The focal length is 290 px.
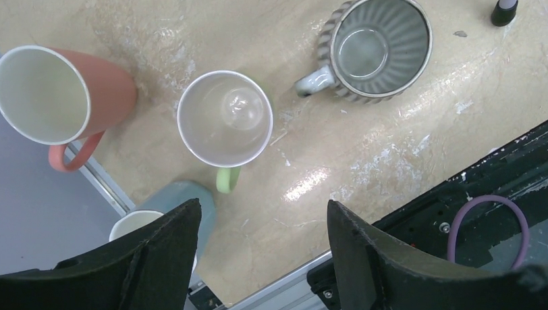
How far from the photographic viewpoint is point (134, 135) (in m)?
0.356

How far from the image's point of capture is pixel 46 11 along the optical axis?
325mm

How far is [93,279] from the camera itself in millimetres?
62

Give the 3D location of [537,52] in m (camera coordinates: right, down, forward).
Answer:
(0.285, -0.111, 0.307)

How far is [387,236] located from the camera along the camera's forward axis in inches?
3.74

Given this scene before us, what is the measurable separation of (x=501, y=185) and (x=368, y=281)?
359 millimetres

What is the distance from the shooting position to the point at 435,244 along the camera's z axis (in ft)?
1.180

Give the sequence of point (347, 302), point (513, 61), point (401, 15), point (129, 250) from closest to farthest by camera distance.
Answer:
point (129, 250) < point (347, 302) < point (401, 15) < point (513, 61)

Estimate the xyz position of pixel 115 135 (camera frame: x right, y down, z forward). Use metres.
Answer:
(-0.194, -0.024, 0.357)

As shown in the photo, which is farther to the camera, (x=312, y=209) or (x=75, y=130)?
(x=312, y=209)

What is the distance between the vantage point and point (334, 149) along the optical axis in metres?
0.346

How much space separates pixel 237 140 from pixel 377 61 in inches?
6.90

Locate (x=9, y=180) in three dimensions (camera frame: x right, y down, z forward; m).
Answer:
(-0.299, 0.029, 0.330)

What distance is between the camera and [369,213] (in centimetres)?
36.5

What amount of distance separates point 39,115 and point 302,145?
0.853 feet

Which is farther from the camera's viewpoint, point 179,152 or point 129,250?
point 179,152

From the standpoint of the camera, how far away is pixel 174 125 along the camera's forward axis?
13.79 inches

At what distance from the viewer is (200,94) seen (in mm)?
257

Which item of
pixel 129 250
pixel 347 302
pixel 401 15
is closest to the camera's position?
pixel 129 250

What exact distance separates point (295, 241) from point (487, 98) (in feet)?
0.933

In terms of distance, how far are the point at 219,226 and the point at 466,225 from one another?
0.313 meters

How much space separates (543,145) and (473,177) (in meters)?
0.083

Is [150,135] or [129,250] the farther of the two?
[150,135]
